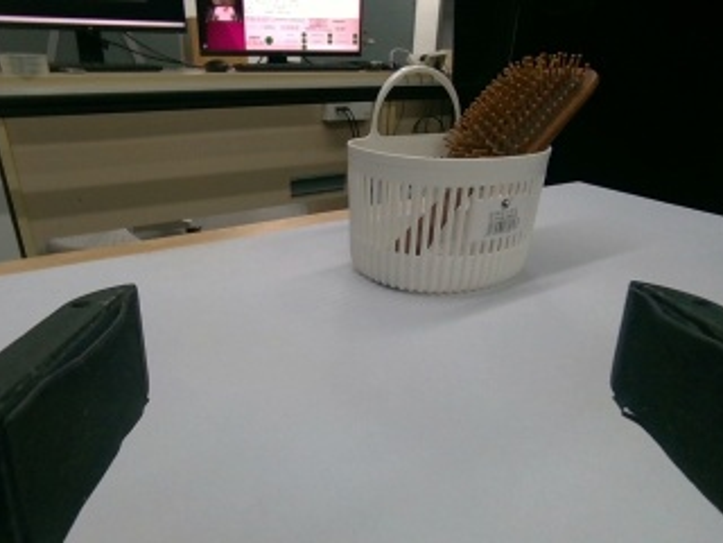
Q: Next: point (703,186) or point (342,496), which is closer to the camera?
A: Point (342,496).
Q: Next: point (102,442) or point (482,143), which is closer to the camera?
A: Point (102,442).
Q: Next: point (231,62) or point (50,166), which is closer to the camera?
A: Point (50,166).
